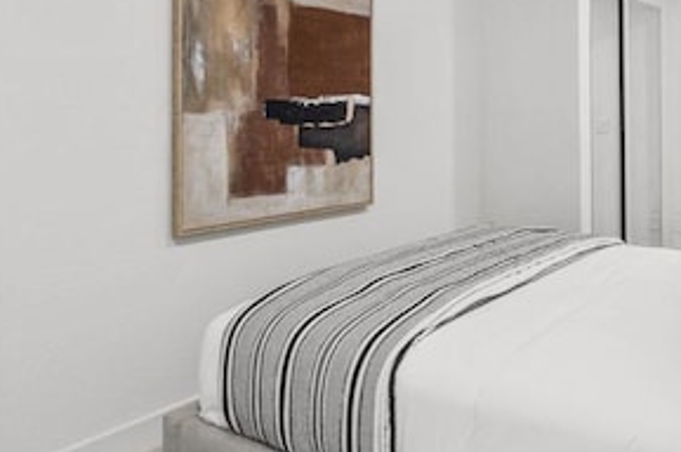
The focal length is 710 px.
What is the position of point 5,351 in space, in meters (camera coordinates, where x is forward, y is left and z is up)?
(2.36, 0.92, -0.34)

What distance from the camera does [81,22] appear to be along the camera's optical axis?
7.82ft

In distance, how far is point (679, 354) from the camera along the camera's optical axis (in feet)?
4.97

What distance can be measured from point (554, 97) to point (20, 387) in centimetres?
276

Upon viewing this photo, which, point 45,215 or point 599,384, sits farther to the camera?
point 45,215

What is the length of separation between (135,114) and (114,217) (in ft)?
1.14

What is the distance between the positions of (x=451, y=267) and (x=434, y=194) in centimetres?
166

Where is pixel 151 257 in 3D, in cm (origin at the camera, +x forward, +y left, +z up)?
(267, 62, -9)

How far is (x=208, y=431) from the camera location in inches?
77.5

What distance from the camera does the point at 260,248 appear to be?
9.88ft

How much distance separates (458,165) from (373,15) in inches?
41.4

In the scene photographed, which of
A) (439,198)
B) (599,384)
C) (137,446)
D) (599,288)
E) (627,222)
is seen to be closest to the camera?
(599,384)

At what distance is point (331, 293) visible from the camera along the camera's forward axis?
6.55 ft

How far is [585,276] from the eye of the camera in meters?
2.21

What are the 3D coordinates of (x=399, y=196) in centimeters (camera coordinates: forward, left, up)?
(363, -31, 15)

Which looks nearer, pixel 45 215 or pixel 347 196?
pixel 45 215

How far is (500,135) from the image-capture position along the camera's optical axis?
4053 mm

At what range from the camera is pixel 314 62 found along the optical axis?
3.06m

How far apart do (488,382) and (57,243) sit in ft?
4.98

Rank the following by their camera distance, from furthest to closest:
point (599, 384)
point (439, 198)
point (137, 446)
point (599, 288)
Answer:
point (439, 198) → point (137, 446) → point (599, 288) → point (599, 384)

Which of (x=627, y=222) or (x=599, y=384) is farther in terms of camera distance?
(x=627, y=222)

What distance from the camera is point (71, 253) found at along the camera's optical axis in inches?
97.0

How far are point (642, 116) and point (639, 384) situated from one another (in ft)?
13.2
